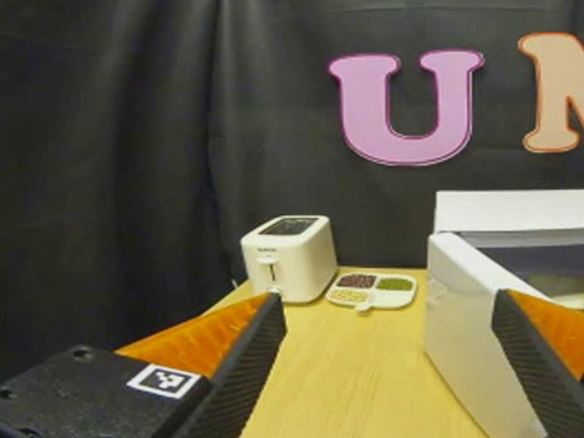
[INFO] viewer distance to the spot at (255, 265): 67.9 cm
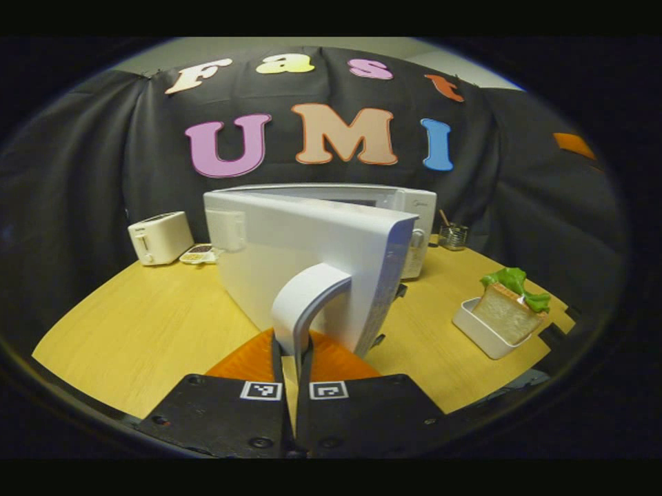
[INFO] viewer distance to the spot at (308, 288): 10.9 cm
